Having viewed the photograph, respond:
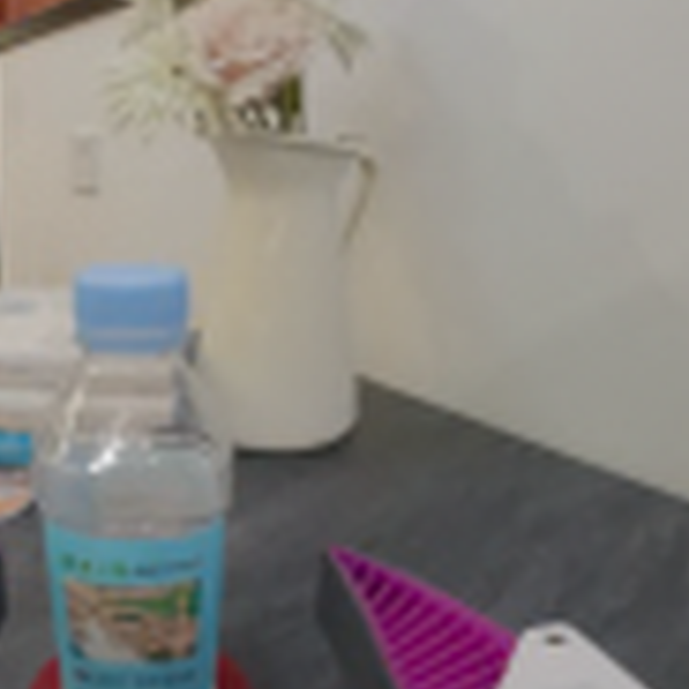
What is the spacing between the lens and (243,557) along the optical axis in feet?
1.000

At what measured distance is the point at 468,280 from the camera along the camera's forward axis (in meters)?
0.471

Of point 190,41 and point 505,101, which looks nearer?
point 190,41

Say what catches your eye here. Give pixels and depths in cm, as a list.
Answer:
- grey table (438, 498): 37.1 cm

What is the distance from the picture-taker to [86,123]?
0.834 metres

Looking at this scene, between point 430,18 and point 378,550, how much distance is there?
367 mm

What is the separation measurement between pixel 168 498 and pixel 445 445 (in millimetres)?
313

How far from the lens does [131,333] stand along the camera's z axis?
0.505ft

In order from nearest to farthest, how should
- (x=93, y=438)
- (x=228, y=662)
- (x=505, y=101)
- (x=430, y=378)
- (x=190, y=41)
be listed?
(x=93, y=438), (x=228, y=662), (x=190, y=41), (x=505, y=101), (x=430, y=378)

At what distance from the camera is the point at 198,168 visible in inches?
26.97

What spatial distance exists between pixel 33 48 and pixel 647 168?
0.960 meters

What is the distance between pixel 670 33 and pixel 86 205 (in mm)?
786

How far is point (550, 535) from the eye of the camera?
1.090 ft

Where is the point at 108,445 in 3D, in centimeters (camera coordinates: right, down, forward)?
(-5.4, 2.4, 14.5)

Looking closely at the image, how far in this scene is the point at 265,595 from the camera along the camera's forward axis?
10.99 inches

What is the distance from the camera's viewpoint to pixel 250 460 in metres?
0.406

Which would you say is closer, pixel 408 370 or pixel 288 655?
pixel 288 655

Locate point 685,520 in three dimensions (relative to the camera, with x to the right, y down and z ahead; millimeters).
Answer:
(211, 104, 337)
